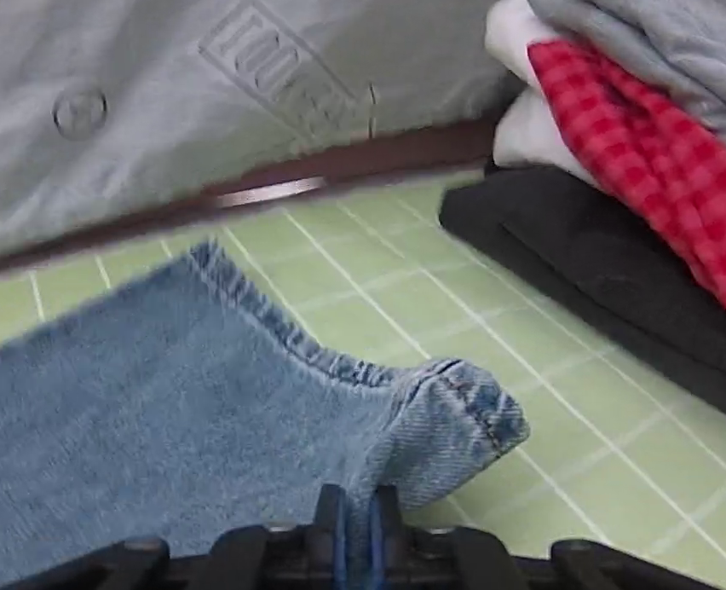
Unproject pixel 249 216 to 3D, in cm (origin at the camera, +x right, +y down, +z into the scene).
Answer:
(-6.6, -4.6, 36.6)

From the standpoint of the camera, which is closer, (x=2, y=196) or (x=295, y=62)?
(x=2, y=196)

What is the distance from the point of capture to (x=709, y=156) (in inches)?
8.85

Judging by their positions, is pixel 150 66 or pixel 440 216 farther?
pixel 440 216

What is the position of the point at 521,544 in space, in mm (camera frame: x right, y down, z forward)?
(54, 84, 200)

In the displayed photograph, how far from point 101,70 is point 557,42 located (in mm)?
221

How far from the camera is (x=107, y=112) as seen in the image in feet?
0.92

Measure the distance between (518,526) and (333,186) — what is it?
251mm

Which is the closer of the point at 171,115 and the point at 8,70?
the point at 8,70

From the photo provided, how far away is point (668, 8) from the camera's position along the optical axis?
24.2cm

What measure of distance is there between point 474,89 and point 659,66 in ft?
0.54

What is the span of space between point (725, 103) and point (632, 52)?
51 mm

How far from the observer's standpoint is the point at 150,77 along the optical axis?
280 millimetres

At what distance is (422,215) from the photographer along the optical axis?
1.262 feet

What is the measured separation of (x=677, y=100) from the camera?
241 millimetres

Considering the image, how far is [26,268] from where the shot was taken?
0.31 m

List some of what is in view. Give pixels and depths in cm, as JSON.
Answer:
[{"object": "mat", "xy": [564, 398], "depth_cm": 26.2}]

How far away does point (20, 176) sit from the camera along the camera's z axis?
0.28 meters
